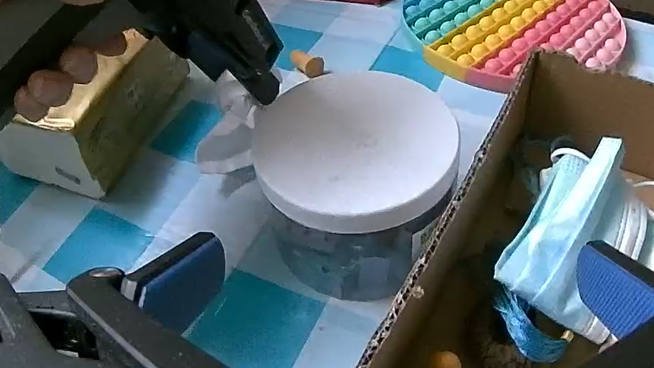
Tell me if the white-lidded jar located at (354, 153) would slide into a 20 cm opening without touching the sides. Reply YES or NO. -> YES
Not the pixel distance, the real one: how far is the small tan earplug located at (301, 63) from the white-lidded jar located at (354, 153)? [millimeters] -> Just about 171 mm.
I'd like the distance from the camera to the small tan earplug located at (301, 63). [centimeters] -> I'd say 39 cm.
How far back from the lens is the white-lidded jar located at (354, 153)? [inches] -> Roughly 10 in.
